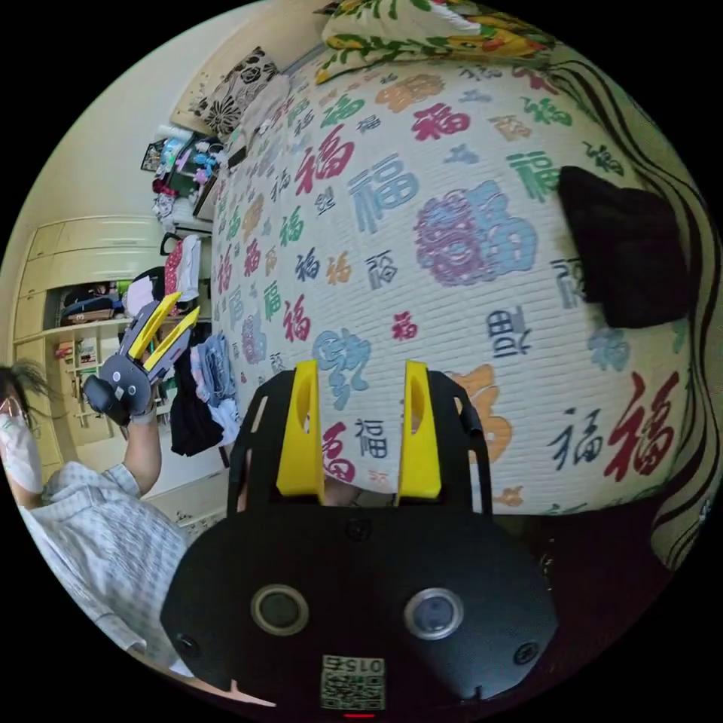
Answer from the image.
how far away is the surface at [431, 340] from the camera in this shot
31.7 cm.

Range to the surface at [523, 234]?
21.2 cm.

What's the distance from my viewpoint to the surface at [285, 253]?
49.8 cm.

